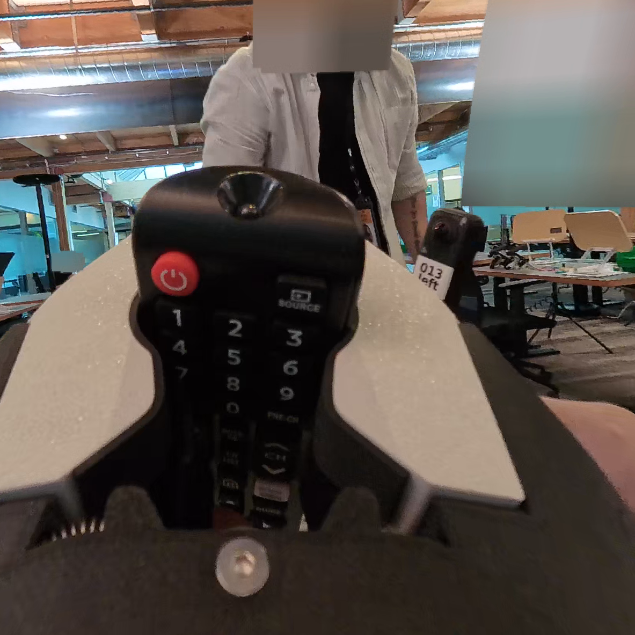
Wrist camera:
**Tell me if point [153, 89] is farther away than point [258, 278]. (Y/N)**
Y

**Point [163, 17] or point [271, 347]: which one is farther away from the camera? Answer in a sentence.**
Point [163, 17] is the more distant one.

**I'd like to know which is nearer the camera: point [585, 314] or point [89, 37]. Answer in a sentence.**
Point [89, 37] is closer to the camera.

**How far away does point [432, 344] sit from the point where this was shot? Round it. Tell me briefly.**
Maybe 0.1 m.

